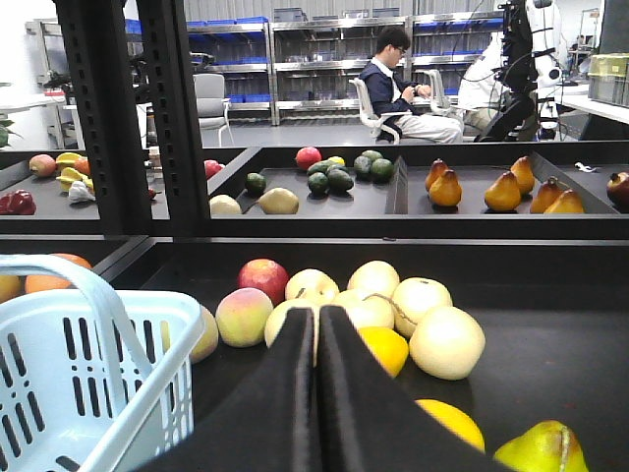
- which way to nudge the arm for the basket handle, left or right
- left
- From this vantage point, how far off is the basket handle?
- 0.291 m
